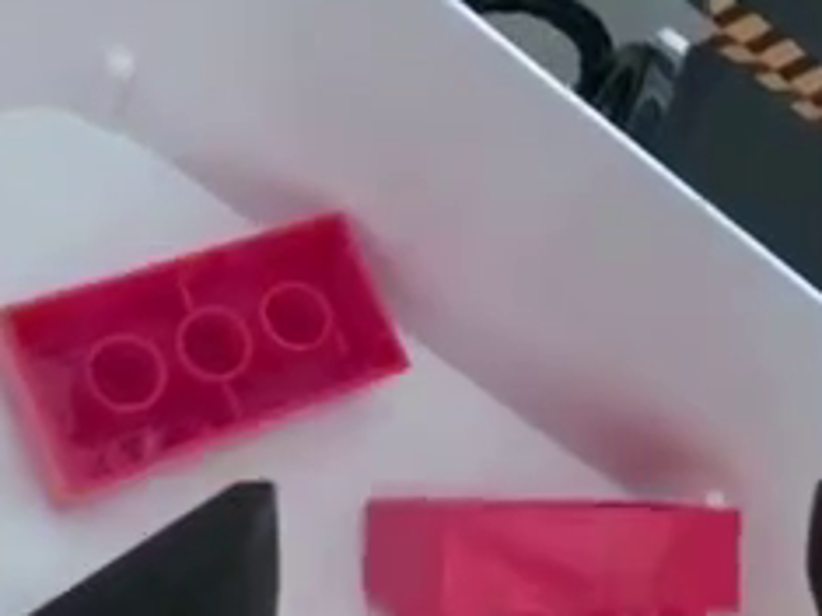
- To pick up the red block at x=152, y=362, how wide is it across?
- 30 millimetres
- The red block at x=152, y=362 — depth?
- 179 millimetres
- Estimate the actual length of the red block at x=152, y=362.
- 62 millimetres
